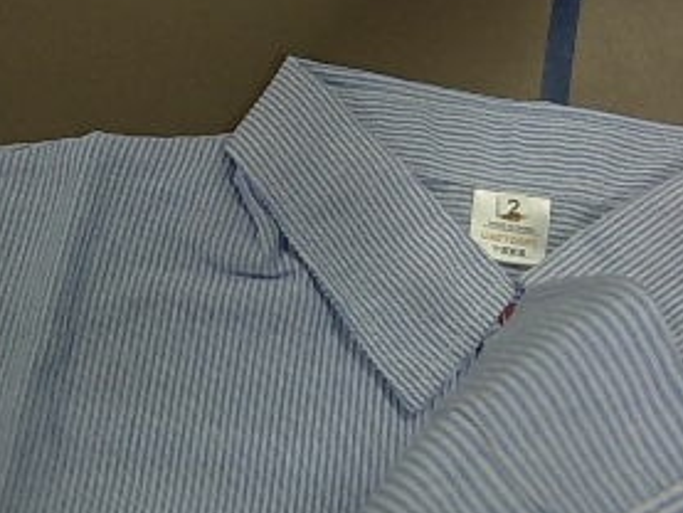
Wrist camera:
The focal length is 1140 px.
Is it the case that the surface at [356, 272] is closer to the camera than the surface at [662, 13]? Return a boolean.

true

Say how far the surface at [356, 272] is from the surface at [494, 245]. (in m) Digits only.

0.048

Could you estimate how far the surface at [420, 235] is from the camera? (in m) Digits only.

0.376

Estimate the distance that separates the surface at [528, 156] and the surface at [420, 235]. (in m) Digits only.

0.050

